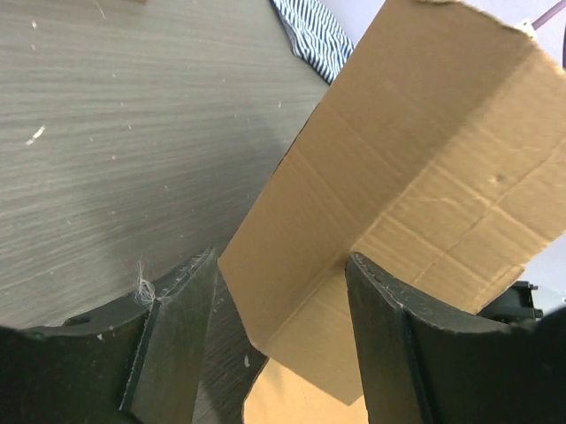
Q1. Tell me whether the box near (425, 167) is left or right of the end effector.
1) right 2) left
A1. 1

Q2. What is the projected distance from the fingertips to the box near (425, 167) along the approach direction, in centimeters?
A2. 1.8 cm

